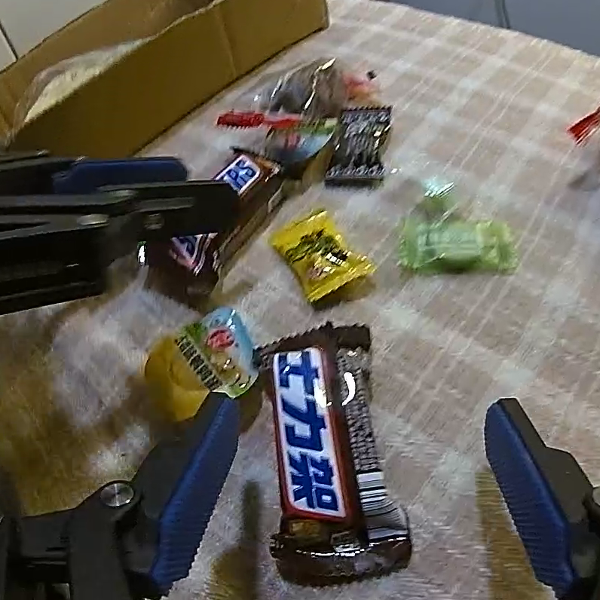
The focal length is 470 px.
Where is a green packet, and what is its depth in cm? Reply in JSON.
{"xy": [431, 246], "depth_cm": 18.6}
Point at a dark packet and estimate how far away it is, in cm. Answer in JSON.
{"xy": [344, 528], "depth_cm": 11.9}
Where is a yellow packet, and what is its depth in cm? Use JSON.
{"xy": [310, 246], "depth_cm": 19.1}
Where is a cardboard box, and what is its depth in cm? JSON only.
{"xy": [209, 17], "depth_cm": 23.9}
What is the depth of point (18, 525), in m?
0.06
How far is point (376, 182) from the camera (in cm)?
21.5
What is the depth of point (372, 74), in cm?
26.6
